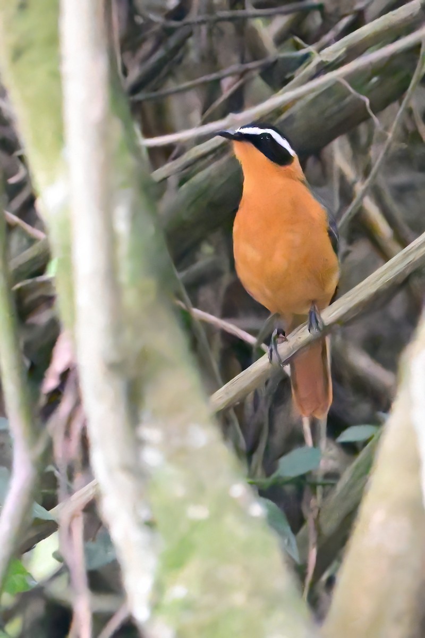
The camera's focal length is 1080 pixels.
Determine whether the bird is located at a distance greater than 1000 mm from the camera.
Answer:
nope
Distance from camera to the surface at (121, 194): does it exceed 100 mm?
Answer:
yep
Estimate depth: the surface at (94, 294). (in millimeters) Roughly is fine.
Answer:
324 mm
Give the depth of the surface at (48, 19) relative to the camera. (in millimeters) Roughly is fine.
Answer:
352 mm
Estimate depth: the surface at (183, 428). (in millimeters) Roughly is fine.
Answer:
316 mm
